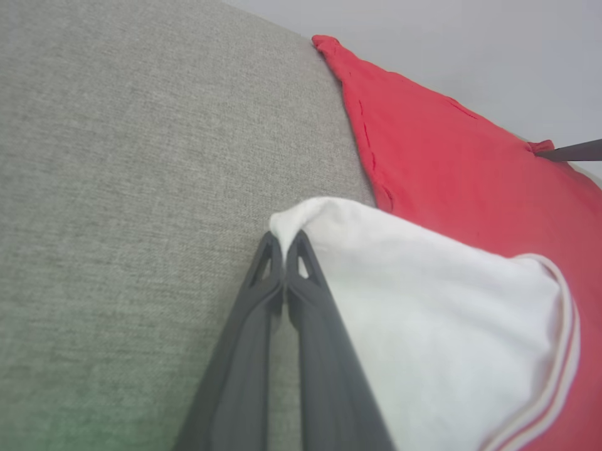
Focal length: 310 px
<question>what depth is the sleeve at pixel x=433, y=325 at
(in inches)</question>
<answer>5.2 inches.</answer>
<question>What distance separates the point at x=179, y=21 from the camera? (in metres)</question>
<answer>0.203 metres.</answer>
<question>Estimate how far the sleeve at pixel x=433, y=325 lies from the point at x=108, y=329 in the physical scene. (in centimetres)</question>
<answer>12.3 centimetres.</answer>
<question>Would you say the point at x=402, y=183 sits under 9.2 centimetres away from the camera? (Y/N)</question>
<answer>N.</answer>
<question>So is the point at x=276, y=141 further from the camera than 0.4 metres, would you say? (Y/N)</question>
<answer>N.</answer>
